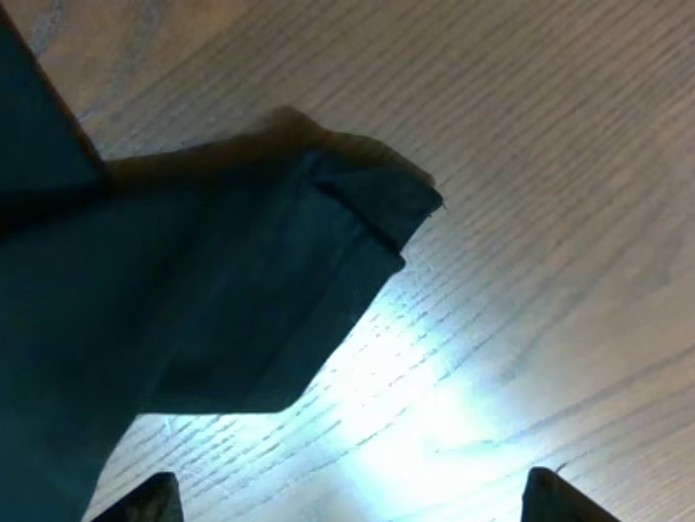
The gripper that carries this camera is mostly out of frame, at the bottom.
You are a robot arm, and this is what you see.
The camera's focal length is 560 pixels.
the fabric located at x=35, y=302 axial distance ahead of gripper (inches):
3.9
the fabric located at x=35, y=302 side relative to gripper (left/right):
left
